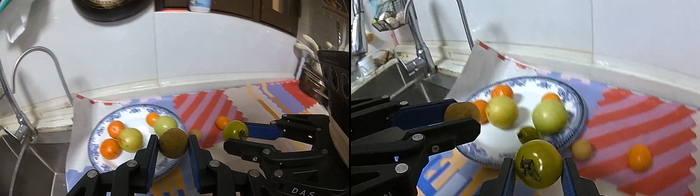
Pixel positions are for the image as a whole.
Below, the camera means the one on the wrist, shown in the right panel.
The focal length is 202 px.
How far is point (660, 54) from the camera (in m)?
0.28
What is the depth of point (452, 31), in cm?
54.4
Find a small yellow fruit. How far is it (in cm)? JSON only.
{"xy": [582, 149], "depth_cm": 23.8}
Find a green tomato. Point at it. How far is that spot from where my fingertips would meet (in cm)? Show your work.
Where the fingertips would meet: pixel (539, 164), depth ≈ 12.9 cm
Green tomato: pixel (538, 167), depth ≈ 10.3 cm
Ahead = object depth − fingertip depth = 10.3 − 12.9 = -2.6 cm
Right of the fingertips ≈ -0.1 cm
Down from the fingertips ≈ -0.6 cm
Distance = √(ahead² + right² + down²) = √((-2.6)² + (-0.1)² + (-0.6)²) = 2.7 cm
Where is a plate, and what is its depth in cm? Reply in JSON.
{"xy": [575, 119], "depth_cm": 29.0}
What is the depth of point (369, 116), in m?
0.11
